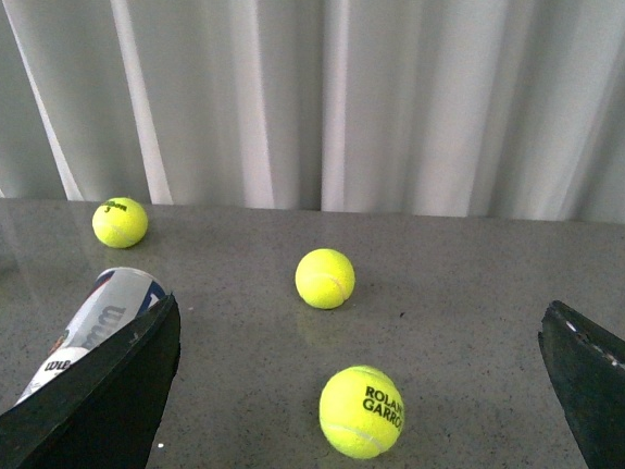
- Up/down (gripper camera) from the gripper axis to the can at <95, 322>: down
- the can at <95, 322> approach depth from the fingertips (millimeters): 194
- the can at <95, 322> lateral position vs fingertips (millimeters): left by 198
